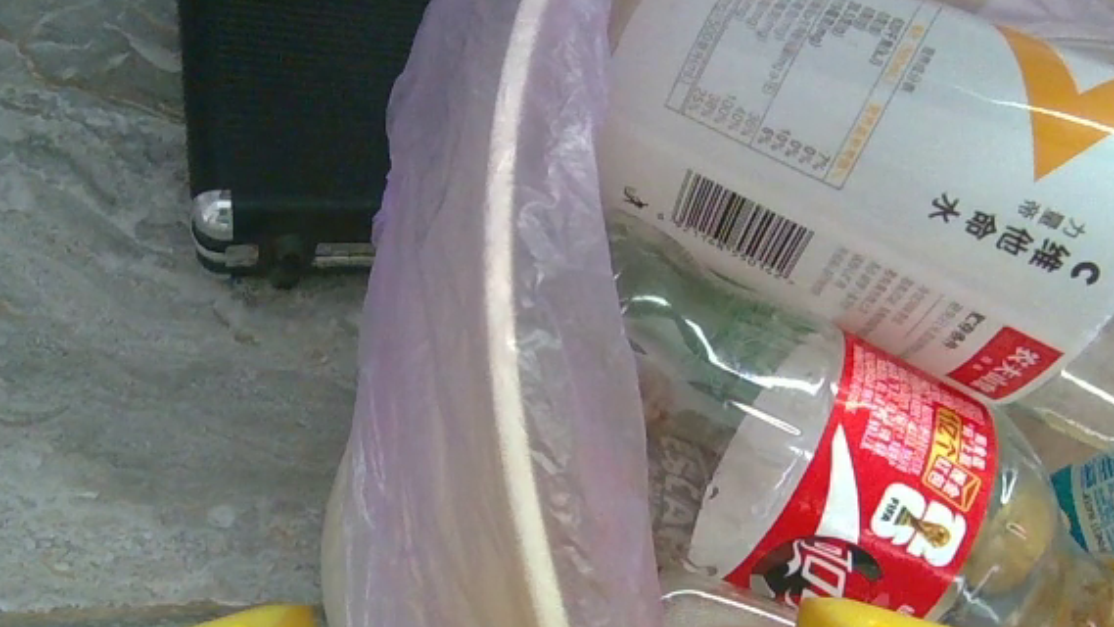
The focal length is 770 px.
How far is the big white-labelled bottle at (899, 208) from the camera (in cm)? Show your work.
Real size ≈ 5.9 cm
Edge pixels: (848, 330), (981, 20)
Size in pixels = √((981 - 848)² + (330 - 20)²) = 337 px
Distance = focal length × real size / size in pixels = 770 × 5.9 / 337 = 13.5 cm
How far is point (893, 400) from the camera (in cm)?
13.6
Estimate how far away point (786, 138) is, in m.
0.136
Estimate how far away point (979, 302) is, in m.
0.132
